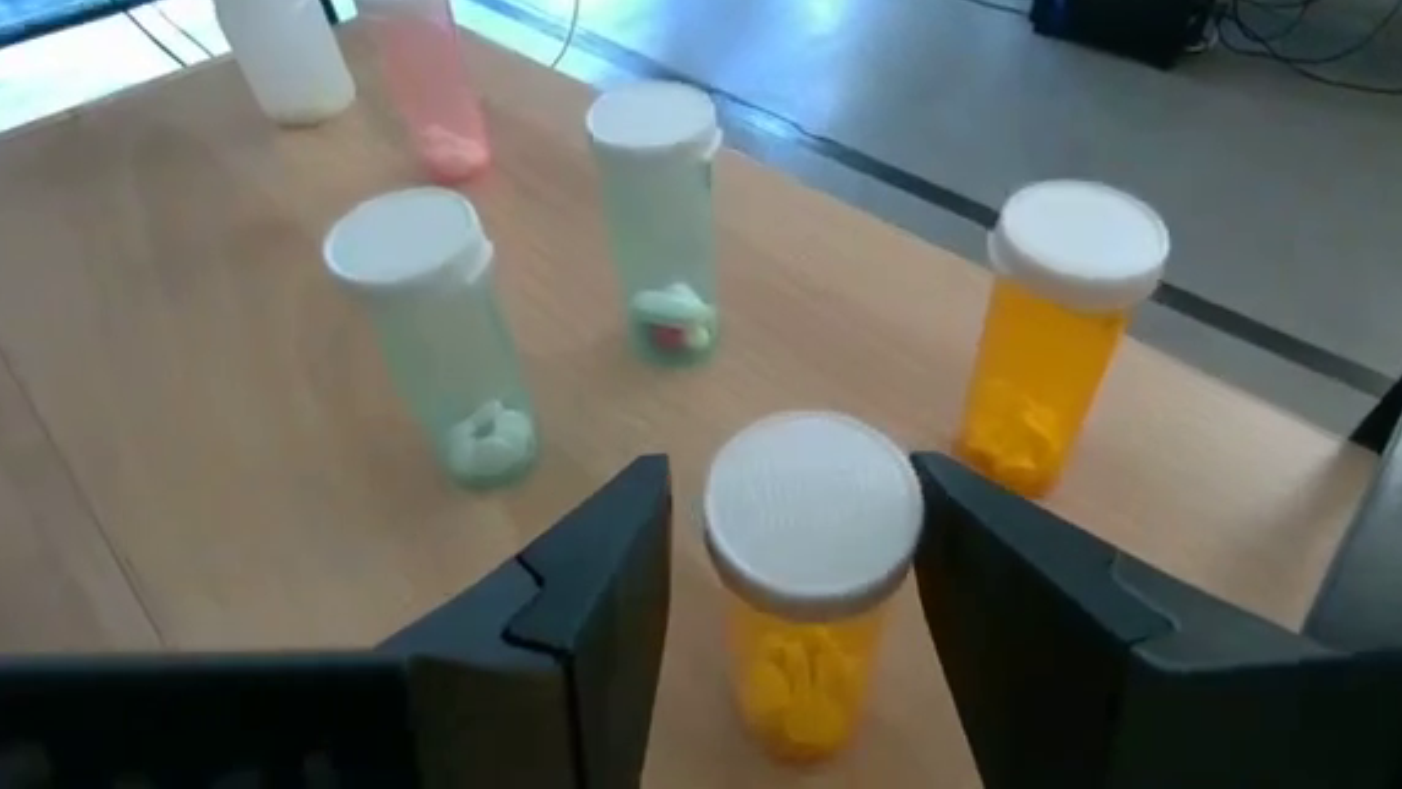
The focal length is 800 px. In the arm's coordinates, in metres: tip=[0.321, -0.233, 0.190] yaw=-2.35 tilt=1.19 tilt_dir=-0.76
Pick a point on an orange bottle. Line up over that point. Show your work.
Orange bottle: at (805, 577)
Going straight down, the gripper lands at: (805, 482)
Error right in the image ≈ -0.002 m
Error up in the image ≈ -0.022 m
Image right, in the arm's axes = (cos(yaw), sin(yaw)) = (cos(-2.35), sin(-2.35)) = (-0.703, -0.711)
Image up, in the arm's axes = (-sin(yaw), cos(yaw)) = (0.711, -0.703)
Move = error right × image right + error up × image up = -0.002 × (-0.703, -0.711) + (-0.022) × (0.711, -0.703) = (-0.014, 0.017) m
Goal = tip + move = (0.321, -0.233) + (-0.014, 0.017) = (0.307, -0.216) m
Distance to move = √((-0.014)² + 0.017²) = 0.022 m
Lined up to begin with (within 0.02 m)? 0.022 ≥ 0.02, so no
